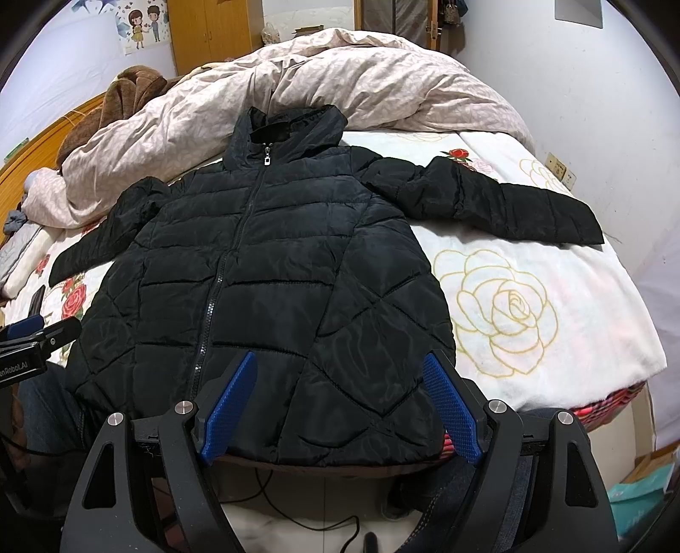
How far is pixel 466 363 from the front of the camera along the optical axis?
24.7 cm

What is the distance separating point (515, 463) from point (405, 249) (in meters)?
0.272

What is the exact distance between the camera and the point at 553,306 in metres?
0.260

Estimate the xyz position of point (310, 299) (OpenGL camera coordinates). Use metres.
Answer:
(-0.030, -0.014, -0.269)

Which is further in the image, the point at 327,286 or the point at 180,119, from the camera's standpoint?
the point at 180,119

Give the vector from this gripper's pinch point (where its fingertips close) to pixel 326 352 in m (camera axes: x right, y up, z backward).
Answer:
(-0.013, -0.025, -0.108)

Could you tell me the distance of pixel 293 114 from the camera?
585 millimetres

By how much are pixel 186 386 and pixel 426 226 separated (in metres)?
0.376

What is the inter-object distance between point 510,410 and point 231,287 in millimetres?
284

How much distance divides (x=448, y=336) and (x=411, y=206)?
0.210m

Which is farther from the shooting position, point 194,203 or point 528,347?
point 194,203

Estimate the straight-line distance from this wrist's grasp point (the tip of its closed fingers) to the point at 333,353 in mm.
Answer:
109

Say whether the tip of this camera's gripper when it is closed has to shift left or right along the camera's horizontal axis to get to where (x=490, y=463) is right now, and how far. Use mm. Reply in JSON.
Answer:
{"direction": "right", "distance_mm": 39}

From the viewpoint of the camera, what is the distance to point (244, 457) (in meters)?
0.183

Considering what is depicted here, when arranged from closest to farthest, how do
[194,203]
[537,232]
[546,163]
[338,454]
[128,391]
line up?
[338,454]
[128,391]
[537,232]
[194,203]
[546,163]

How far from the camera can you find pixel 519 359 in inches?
9.25

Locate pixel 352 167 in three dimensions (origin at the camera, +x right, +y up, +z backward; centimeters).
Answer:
(2.5, 21.0, -43.3)

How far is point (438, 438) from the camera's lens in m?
0.174

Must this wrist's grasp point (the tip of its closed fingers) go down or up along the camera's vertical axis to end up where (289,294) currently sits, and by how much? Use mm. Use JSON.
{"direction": "up", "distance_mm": 27}

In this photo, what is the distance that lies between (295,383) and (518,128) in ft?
2.803

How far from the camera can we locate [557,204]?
0.317 m

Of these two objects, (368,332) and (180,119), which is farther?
(180,119)

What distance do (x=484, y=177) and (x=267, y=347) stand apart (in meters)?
0.426

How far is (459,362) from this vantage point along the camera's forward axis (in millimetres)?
249

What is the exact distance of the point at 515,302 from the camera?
10.88 inches

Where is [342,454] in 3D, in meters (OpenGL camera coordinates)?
(0.003, -0.138, -0.181)

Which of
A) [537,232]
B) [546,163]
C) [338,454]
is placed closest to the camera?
[338,454]
